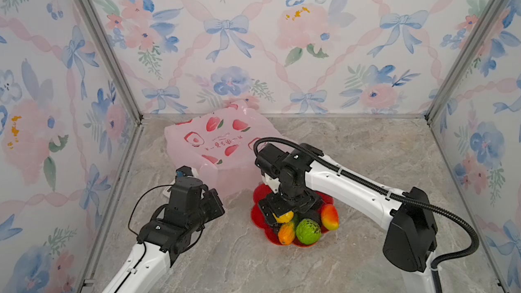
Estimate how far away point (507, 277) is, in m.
0.879
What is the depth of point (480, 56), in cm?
100.8
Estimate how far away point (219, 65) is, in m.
1.109
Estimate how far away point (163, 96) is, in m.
1.213
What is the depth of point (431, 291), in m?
0.593
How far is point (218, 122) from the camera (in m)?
1.027
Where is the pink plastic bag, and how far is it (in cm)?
(219, 145), 98.0 cm
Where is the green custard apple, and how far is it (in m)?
(308, 232), 0.829 m
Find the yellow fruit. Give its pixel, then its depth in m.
(287, 217), 0.861 m
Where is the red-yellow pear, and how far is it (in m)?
(330, 218), 0.875 m
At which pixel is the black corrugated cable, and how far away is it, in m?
(447, 207), 0.994 m
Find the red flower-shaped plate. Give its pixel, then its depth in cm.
(258, 219), 91.9 cm
